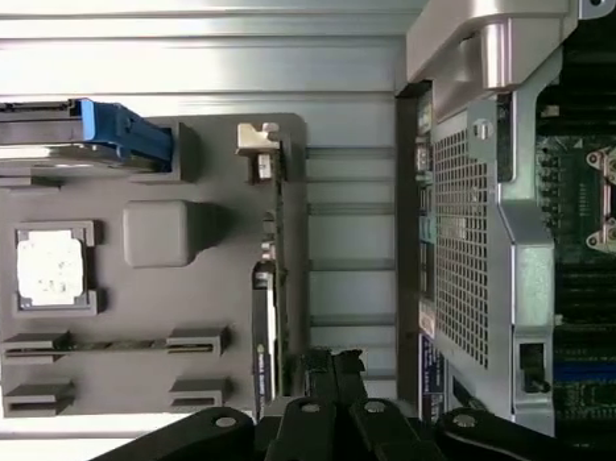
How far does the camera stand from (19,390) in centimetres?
35.4

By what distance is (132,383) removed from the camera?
14.55 inches

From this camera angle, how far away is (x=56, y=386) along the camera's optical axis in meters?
0.36

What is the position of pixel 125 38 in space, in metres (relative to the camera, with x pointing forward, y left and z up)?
(0.364, 0.130, 0.137)

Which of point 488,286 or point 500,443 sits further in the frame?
point 488,286

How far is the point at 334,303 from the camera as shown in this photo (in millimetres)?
377

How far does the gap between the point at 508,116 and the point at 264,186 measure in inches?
7.38

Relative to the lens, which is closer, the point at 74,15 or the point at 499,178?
the point at 499,178

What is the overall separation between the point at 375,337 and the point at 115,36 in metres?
0.29

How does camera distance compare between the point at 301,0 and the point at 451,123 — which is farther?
the point at 301,0

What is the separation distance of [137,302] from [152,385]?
2.37 inches

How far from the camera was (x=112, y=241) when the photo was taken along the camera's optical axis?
0.36m

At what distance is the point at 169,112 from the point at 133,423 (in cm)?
22.7

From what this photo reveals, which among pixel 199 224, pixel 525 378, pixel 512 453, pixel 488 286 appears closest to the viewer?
pixel 512 453

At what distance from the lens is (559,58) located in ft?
0.71

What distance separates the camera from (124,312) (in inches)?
14.43

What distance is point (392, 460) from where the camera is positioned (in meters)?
0.09

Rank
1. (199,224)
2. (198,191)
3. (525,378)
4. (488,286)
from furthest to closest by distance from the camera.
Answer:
(198,191) > (199,224) > (488,286) > (525,378)

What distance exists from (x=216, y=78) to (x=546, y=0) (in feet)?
0.76

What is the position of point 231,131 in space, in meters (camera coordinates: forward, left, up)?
(0.362, 0.054, 0.070)

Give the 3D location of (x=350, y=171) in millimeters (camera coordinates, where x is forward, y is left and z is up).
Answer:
(372, -30, 42)

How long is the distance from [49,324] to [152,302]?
73 mm

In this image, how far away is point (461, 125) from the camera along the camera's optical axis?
0.862 ft
